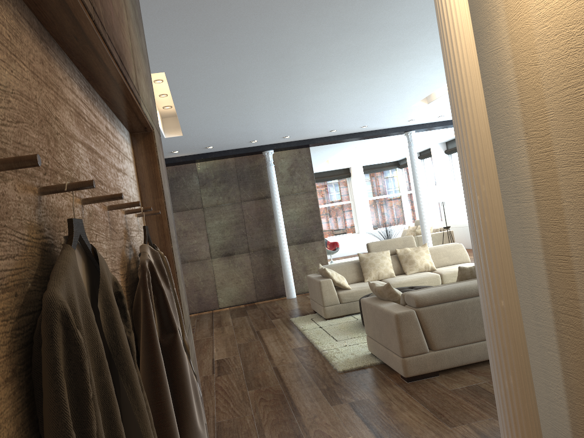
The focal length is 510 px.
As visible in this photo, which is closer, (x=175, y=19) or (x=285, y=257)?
(x=175, y=19)

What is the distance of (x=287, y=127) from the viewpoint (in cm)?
825

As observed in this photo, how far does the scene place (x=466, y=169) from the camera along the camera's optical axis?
2446 millimetres

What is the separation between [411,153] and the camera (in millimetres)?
10296

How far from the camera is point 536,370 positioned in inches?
107

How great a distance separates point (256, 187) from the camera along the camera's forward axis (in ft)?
33.0

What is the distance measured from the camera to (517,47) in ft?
8.08

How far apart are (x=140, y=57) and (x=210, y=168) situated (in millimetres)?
7787

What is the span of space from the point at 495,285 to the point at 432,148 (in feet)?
42.0

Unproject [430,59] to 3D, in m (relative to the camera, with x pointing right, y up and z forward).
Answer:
(1.54, 1.77, 5.60)

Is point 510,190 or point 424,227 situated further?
point 424,227

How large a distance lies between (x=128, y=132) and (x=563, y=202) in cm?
200

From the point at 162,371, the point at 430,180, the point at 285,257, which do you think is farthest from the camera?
the point at 430,180

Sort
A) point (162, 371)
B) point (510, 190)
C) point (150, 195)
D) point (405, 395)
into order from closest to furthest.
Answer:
1. point (162, 371)
2. point (150, 195)
3. point (510, 190)
4. point (405, 395)

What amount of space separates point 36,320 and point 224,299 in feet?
30.4

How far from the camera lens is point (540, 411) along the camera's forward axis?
9.03ft

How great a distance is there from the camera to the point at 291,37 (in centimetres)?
426

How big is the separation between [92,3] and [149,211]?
106 centimetres

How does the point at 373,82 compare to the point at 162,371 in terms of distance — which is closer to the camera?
the point at 162,371

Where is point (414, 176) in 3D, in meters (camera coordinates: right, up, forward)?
(2.50, 0.87, 10.30)

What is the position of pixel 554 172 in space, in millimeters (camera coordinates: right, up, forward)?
(1216, 216, 2347)

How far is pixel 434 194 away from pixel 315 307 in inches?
232

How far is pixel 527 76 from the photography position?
7.95 feet
